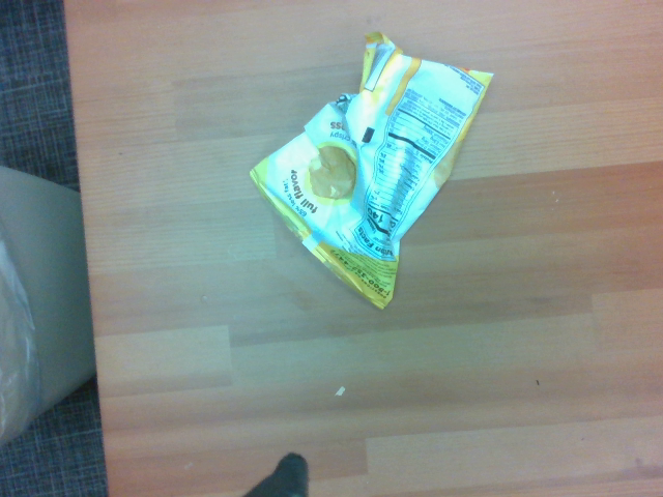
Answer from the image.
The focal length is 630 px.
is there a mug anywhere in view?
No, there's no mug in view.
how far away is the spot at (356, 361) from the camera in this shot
~41.8 cm
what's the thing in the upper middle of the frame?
It's a crumpled yellow and white snack bag with printed nutrition text.
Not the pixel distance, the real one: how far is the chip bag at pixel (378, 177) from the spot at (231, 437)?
~19.8 cm
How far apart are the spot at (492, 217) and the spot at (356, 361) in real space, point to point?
~13.2 cm
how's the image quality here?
A bit soft, with washed-out highlights
